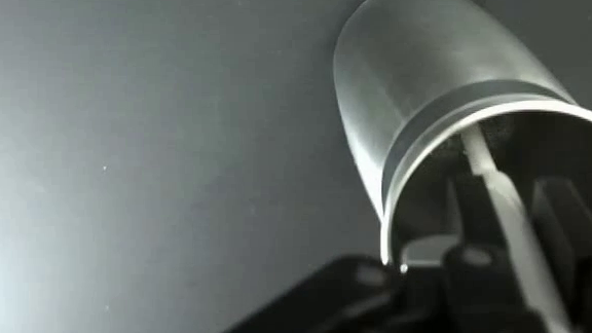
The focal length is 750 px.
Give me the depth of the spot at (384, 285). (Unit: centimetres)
11.8 centimeters

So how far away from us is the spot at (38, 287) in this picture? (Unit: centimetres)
49.1 centimeters

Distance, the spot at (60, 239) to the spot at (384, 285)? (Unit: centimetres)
39.4 centimeters

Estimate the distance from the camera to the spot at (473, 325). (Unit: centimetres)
10.1 centimeters

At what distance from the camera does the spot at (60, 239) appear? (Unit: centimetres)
47.9 centimeters

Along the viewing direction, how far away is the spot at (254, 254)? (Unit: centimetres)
48.1 centimeters

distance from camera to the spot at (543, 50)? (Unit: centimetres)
43.1 centimeters

